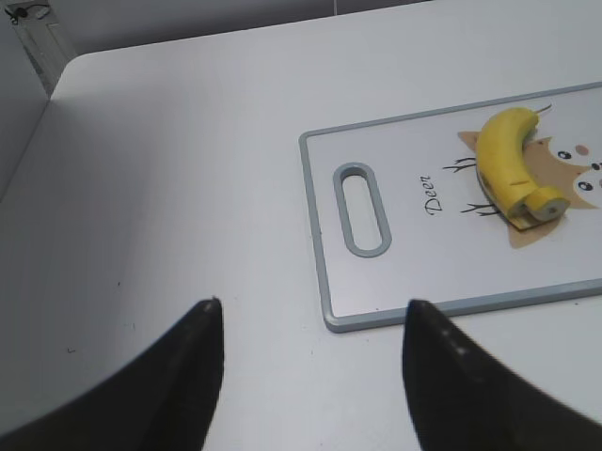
Where in the image can you see a banana?
Answer:
(508, 160)
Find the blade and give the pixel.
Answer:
Not found.
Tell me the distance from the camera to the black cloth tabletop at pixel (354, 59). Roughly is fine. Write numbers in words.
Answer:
Black cloth tabletop not visible.
Is there a cutting board in view?
Answer:
Yes.
